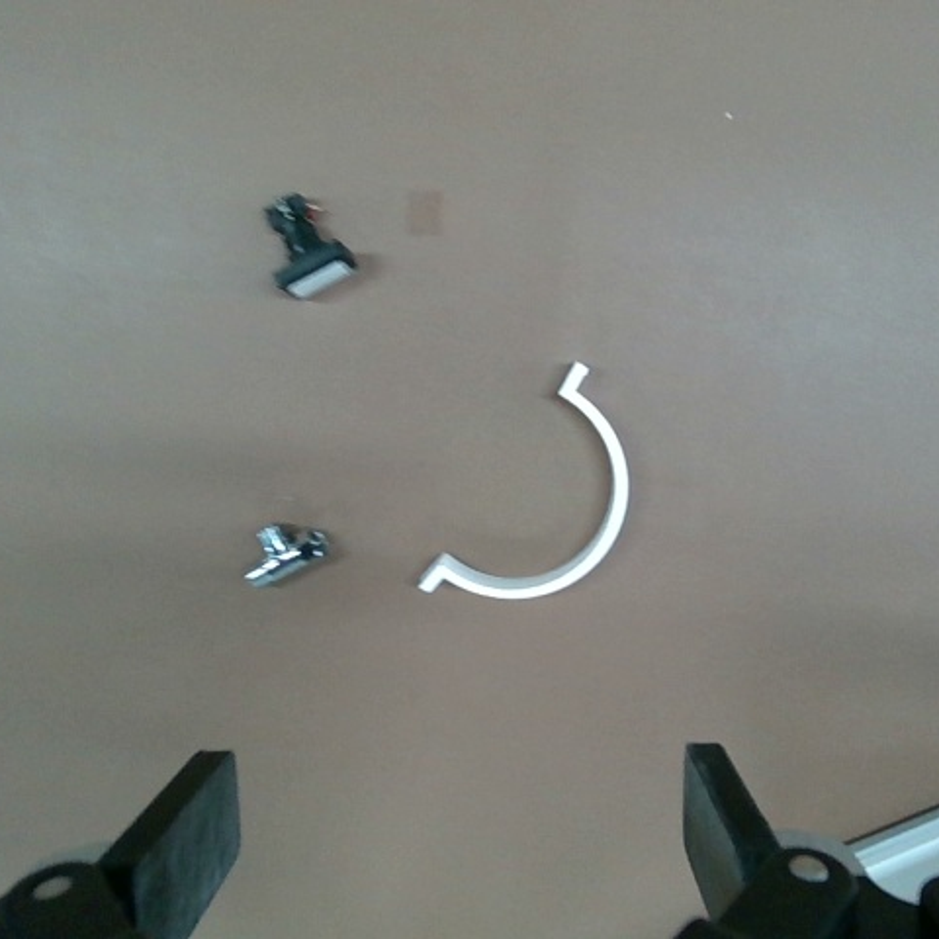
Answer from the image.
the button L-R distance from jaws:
15.4 centimeters left
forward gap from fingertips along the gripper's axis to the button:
38.1 centimeters
